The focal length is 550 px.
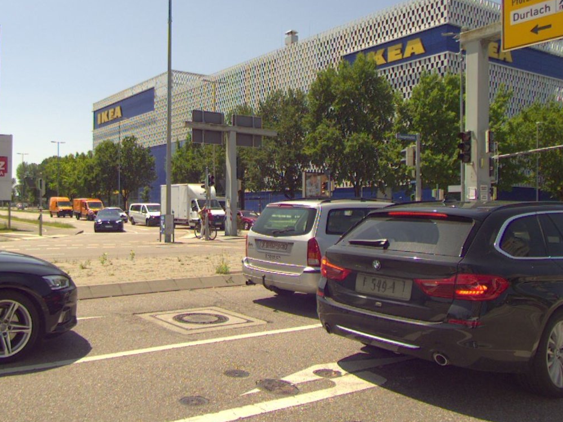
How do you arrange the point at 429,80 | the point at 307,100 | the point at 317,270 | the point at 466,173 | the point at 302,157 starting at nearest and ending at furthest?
1. the point at 317,270
2. the point at 466,173
3. the point at 429,80
4. the point at 307,100
5. the point at 302,157

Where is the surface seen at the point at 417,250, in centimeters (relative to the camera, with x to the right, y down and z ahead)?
(100, 28, 445)

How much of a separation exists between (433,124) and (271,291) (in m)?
53.1

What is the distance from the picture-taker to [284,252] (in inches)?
299

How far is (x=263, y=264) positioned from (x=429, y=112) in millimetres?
53643

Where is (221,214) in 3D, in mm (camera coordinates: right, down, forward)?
(-3385, 193, 31270)

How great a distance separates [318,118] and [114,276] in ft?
209

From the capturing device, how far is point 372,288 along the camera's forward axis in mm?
4747

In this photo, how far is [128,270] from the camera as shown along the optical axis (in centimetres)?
945

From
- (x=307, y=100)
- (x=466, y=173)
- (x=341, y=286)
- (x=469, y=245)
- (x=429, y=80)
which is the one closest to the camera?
(x=469, y=245)

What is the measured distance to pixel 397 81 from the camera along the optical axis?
80.7m

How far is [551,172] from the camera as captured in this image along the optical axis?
6478 centimetres

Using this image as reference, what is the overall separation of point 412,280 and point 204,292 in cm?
471

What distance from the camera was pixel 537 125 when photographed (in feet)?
200

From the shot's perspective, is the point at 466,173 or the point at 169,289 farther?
the point at 466,173

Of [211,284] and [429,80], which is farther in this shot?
[429,80]

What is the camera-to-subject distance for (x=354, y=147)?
209ft

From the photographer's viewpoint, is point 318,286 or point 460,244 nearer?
point 460,244

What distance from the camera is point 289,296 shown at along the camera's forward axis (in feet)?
27.7

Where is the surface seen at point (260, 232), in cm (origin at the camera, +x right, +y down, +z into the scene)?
(-32, 29, 788)

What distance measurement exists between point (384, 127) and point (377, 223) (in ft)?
215

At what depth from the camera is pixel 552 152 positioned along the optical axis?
61963mm

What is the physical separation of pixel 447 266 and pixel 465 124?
12.3 m
